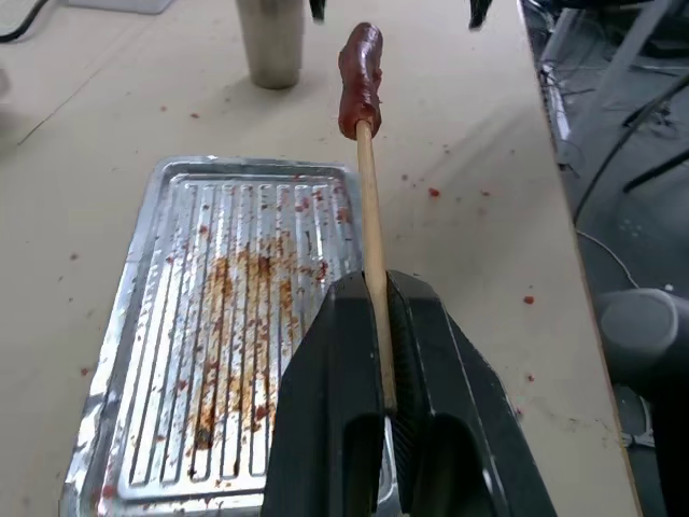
Q: Work out whether the sausage at <360, 79> or the cup at <270, 42> is the more distant one.
A: the cup
Q: What's the camera depth reading for the wooden skewer at <373, 248>?
A: 10.5cm
Q: The surface at <285, 65> or the surface at <86, 276>, which one's closer?
A: the surface at <86, 276>
